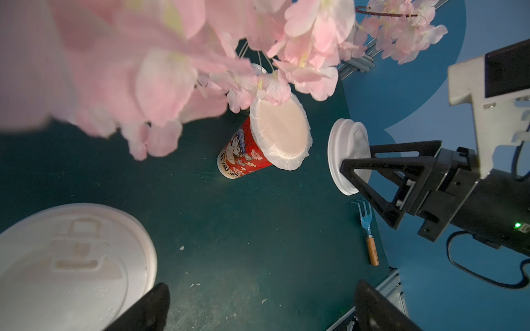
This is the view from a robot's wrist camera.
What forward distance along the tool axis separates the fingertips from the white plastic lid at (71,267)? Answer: Approximately 1.6 centimetres.
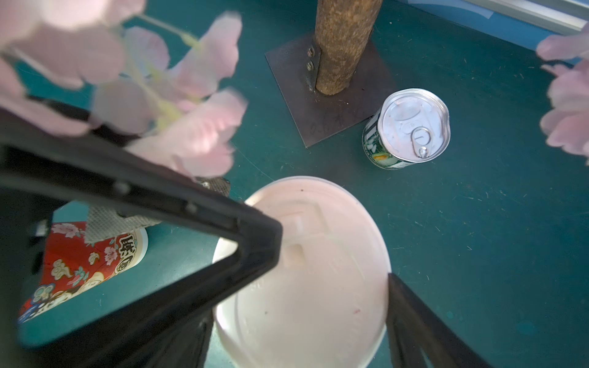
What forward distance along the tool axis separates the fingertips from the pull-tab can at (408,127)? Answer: Approximately 15.4 centimetres.
